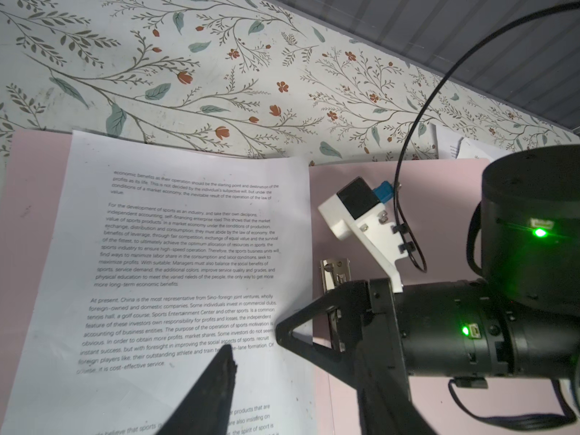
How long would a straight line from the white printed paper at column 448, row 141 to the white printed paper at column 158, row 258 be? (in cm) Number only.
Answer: 43.6
